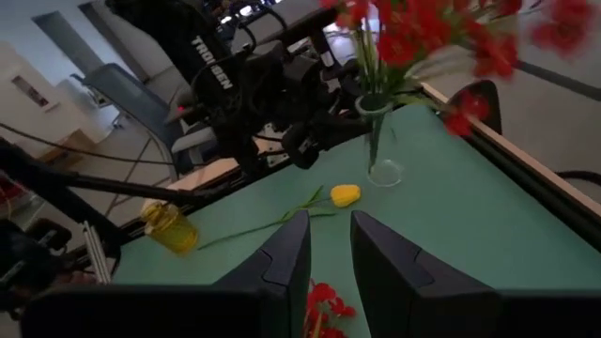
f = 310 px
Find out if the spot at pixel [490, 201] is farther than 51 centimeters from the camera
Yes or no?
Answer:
no
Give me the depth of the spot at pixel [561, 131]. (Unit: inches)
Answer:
56.2 inches
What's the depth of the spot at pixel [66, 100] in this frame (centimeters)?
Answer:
482.4 centimeters
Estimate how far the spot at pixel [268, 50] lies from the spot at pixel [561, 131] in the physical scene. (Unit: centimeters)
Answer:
160.3 centimeters
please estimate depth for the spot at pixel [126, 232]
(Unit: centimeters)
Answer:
70.1 centimeters
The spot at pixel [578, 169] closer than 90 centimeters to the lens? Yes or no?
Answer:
no
